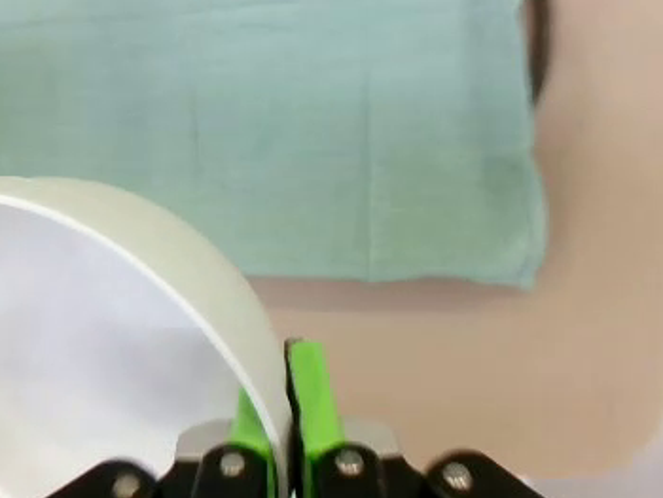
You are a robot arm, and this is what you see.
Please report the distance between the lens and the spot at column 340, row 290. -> 44.5 centimetres
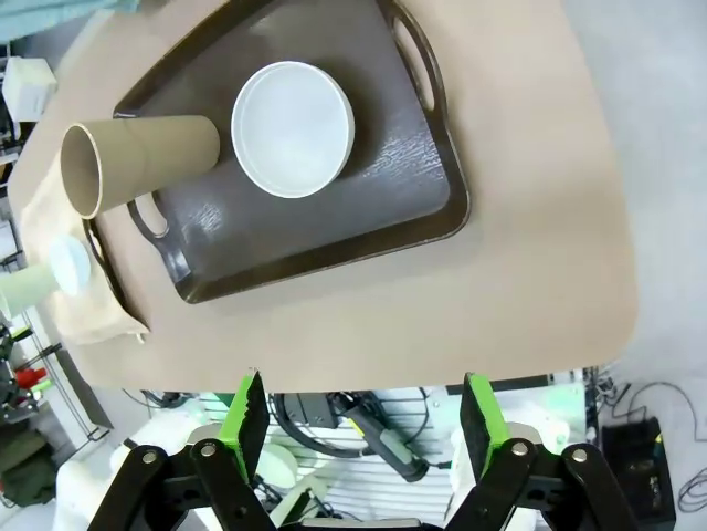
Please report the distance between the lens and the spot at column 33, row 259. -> 73.6 centimetres
